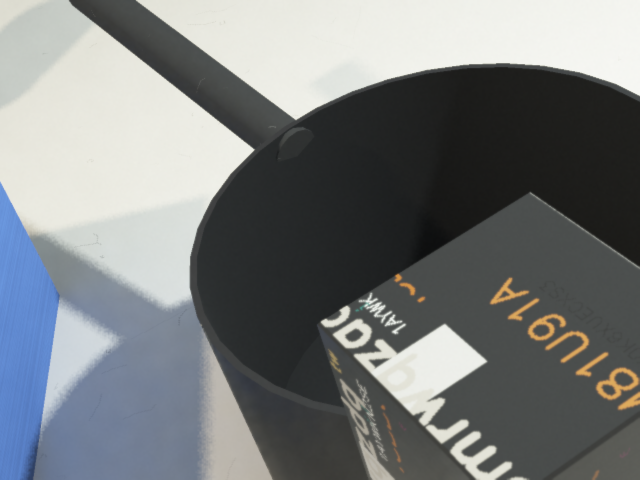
Estimate how far from the lens the spot at pixel (x=594, y=190) is. Tell me briefly. 54.1 cm or so.
Estimate how far from the lens the spot at pixel (x=155, y=82) is. Tell me briefly. 80.3 cm or so.
Estimate how far from the lens the spot at pixel (x=207, y=413) is. Tell me briefly. 57.0 cm or so.
Estimate how far from the lens the spot at pixel (x=161, y=72) is. Tell me briefly. 57.6 cm or so.
Estimate how far from the lens the spot at pixel (x=509, y=425) is. Tell me briefly. 25.4 cm or so.
Estimate how far from the lens the spot at pixel (x=556, y=171) is. Tell me briefly. 54.8 cm or so.
